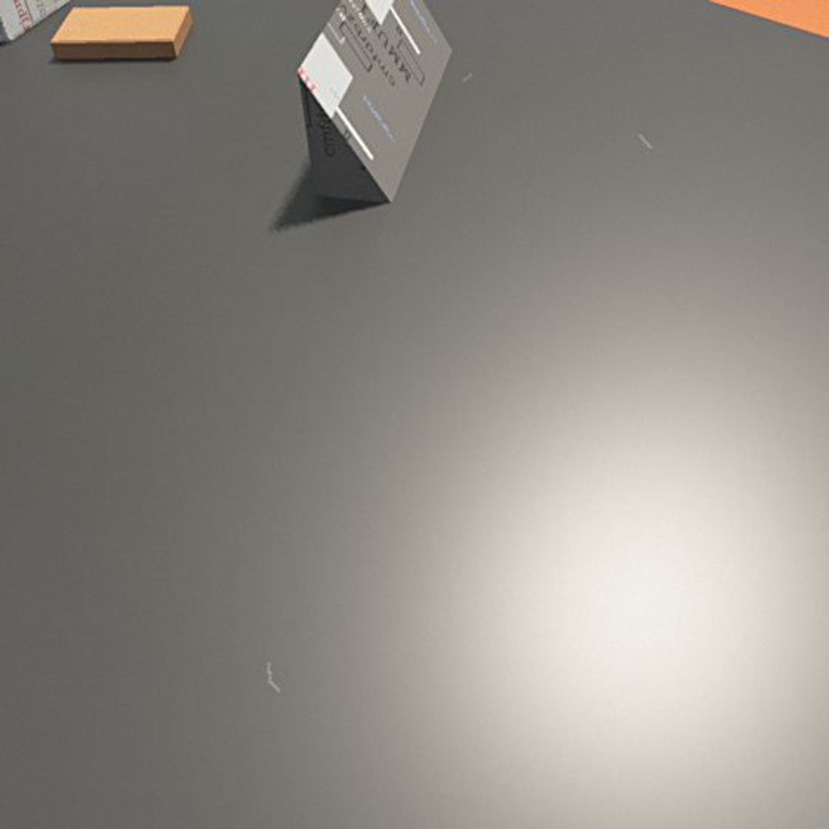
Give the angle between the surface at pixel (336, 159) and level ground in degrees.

90°

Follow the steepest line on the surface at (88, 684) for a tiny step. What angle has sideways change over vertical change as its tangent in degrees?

90°

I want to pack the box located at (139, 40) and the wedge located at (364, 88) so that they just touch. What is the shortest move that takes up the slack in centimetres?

9.0 cm

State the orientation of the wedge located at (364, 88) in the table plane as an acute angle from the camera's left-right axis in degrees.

78°

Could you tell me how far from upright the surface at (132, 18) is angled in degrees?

90°

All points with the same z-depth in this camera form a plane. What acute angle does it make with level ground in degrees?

42°

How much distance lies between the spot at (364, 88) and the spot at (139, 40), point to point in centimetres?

13.2 cm

